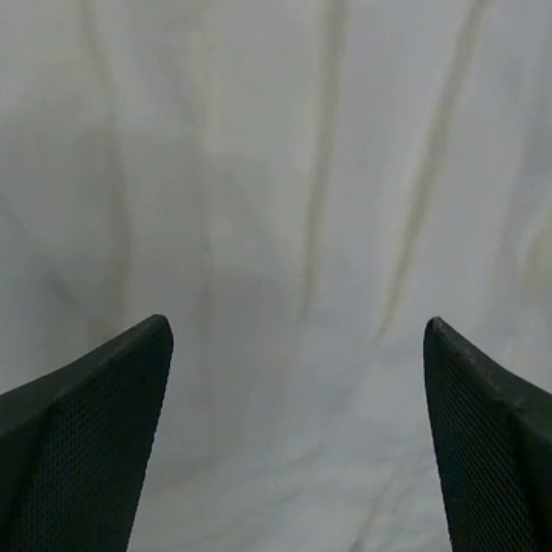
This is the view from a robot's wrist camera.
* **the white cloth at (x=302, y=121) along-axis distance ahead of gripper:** 15 centimetres
